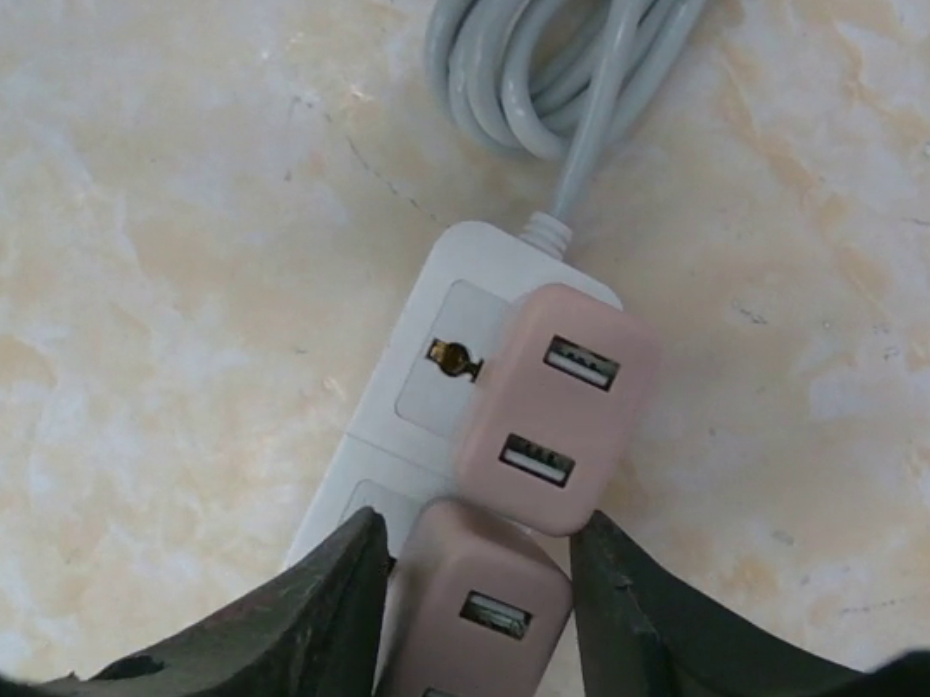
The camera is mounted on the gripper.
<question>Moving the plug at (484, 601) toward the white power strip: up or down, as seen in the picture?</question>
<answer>up</answer>
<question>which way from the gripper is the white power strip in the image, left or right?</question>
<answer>left</answer>
